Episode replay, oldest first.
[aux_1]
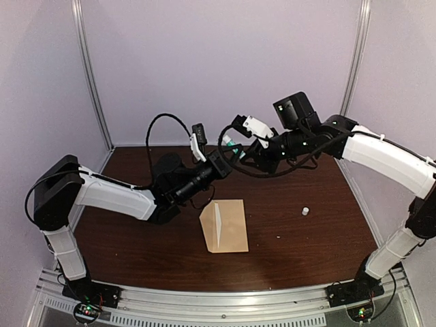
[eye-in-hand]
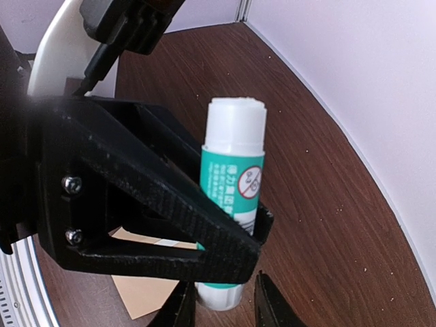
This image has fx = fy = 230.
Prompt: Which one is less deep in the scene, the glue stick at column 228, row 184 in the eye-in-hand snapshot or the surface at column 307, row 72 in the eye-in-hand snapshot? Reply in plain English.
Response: The glue stick at column 228, row 184 in the eye-in-hand snapshot, it seems.

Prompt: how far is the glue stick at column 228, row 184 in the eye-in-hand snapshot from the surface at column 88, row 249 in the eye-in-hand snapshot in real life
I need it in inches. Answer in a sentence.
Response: They're about 2 inches apart.

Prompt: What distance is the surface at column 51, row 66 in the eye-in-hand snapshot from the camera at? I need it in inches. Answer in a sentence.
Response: The surface at column 51, row 66 in the eye-in-hand snapshot sits about 3 inches away.

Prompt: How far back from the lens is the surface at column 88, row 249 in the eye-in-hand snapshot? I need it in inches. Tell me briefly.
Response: 3 inches from the camera.

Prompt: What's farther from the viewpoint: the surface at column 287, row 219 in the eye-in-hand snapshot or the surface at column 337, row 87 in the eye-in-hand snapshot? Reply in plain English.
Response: Looks like the surface at column 337, row 87 in the eye-in-hand snapshot.

